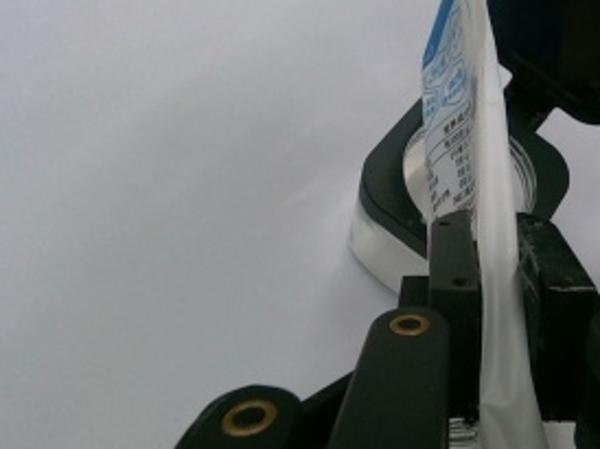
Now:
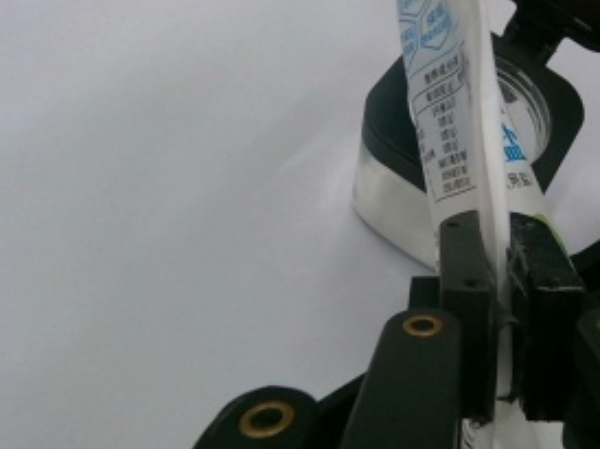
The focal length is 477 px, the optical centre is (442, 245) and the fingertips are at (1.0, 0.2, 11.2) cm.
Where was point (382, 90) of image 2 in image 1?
[376, 161]
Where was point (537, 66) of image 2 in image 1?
[528, 132]
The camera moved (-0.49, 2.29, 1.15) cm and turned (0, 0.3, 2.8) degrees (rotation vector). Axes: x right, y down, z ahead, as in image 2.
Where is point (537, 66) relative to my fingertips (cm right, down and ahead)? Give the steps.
Match in image 1: (528, 132)
Lens distortion: small
Without the rotation = (528, 132) rotated by (0, -0.3, -2.8) degrees = (520, 128)
Parallax in y = 128 - 66 = 62 px
Pixels from centre = 128 - 245 = -117 px
Depth = (focal length × move down - pixels from centre × move ahead) / parallax = (477 × 2.29 - (-117) × 1.15) / 62 = (1092.33 - (-134.55)) / 62 = 1226.88 / 62 = 19.8 cm
Right of the camera = (x - centre x) × depth / focal length = (537 - 442) × 19.8 / 477 = 3.9 cm
Down from the camera = (y - centre y) × depth / focal length = (66 - 245) × 19.8 / 477 = -7.4 cm
From the fingertips = (right, down, depth) - fingertips = (3.9, -7.4, 19.8) - (1.0, 0.2, 11.2) = (2.9, -7.6, 8.6) cm
Is that point where the fingertips would close? no
